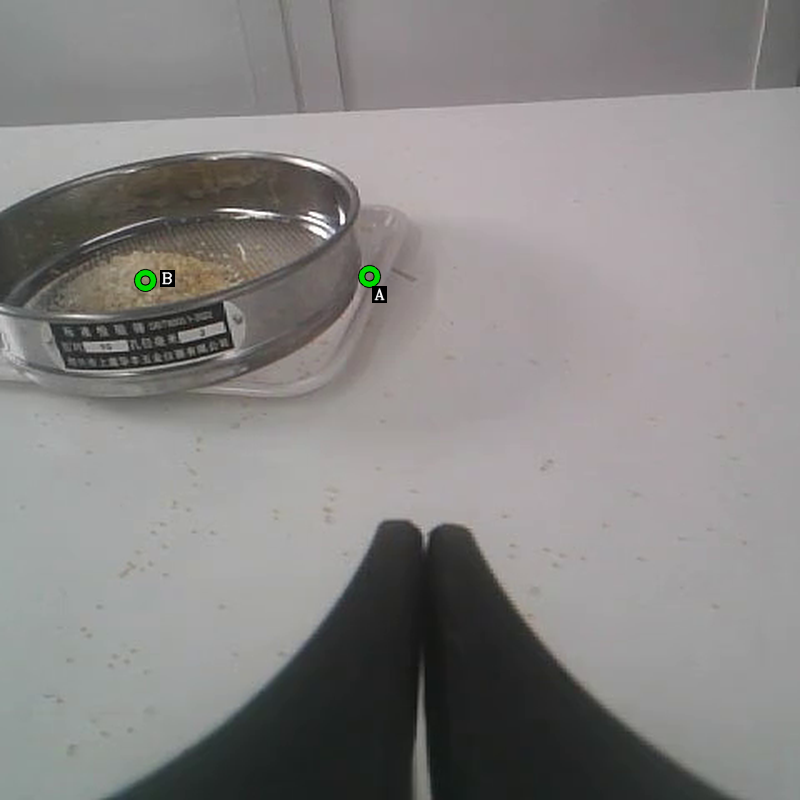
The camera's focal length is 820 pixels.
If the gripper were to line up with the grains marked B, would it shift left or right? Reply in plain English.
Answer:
left
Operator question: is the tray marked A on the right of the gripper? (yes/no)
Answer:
No.
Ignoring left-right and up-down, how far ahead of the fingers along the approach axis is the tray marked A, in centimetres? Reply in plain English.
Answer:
36.3 cm.
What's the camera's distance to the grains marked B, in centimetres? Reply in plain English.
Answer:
Looks like 45.6 cm.
